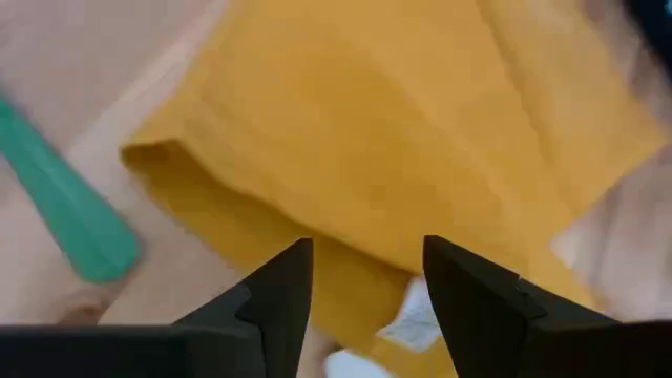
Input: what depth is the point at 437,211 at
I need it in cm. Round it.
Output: 18 cm
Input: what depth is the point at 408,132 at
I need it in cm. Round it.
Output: 18 cm
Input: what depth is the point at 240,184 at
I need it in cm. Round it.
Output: 14 cm
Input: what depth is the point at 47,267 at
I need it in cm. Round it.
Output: 11 cm
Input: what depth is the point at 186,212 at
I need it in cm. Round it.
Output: 13 cm
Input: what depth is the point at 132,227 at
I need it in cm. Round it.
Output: 12 cm
